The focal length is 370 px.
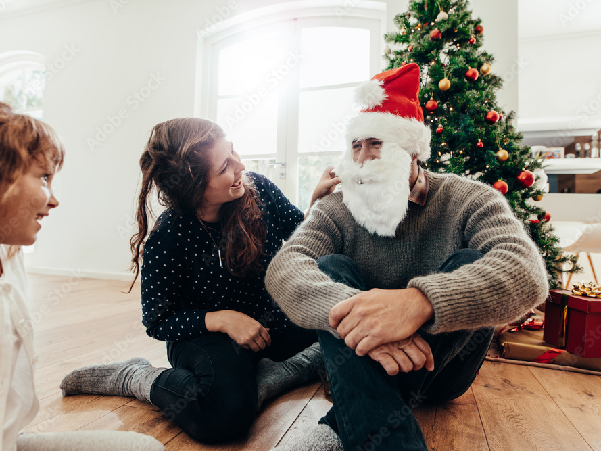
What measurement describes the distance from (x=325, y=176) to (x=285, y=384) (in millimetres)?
644

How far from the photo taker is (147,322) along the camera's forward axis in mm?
995

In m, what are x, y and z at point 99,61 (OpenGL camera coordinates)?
(-1.91, 1.56, -3.56)

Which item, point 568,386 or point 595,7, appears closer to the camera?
point 568,386

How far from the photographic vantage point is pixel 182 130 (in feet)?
3.39

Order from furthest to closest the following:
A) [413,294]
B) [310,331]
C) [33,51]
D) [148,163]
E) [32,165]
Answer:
[33,51] > [310,331] > [148,163] > [413,294] > [32,165]

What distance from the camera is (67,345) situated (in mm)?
1520

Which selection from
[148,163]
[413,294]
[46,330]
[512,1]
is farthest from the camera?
[512,1]

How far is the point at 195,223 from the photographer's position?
1.08m

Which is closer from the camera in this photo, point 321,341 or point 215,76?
point 321,341

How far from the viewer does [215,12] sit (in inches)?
125

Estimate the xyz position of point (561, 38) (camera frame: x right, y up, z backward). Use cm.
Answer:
(276, 198, -391)

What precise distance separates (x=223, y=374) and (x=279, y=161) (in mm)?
2414

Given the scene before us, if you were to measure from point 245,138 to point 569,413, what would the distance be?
9.57 ft

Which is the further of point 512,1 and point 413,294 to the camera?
point 512,1

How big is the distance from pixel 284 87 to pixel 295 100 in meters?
0.16

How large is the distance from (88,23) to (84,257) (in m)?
2.27

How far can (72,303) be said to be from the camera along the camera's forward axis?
236 centimetres

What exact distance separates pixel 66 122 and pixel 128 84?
2.75 feet

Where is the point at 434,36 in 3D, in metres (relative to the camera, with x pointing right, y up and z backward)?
(0.63, 0.89, -1.74)

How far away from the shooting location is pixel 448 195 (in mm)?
956

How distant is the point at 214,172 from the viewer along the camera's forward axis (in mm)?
1034

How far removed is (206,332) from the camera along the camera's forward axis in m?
0.99
